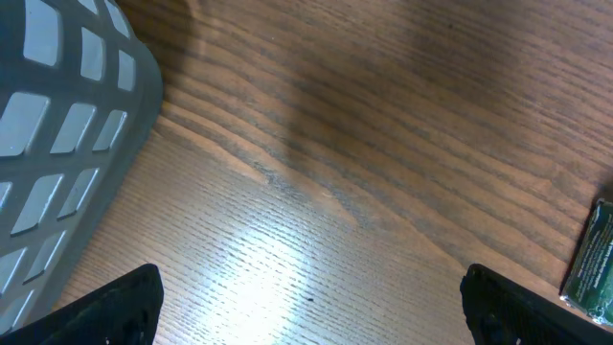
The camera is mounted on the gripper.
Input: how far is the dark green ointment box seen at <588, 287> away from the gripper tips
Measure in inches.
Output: The distance from the fingertips to the dark green ointment box seen at <588, 287> is 7.0 in.
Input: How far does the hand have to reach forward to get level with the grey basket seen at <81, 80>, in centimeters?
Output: Counting only the direction the gripper points, the grey basket seen at <81, 80> is ahead of the jaw tips by 5.3 cm.
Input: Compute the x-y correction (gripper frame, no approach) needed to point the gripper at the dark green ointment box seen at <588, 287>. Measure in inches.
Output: Aligning the claw with the dark green ointment box seen at <588, 287> in gripper coordinates takes 6.2 in to the right and 2.4 in down.
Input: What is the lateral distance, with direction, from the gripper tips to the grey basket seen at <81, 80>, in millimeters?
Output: To line the gripper up with the grey basket seen at <81, 80>, it needs to move 88 mm to the left.
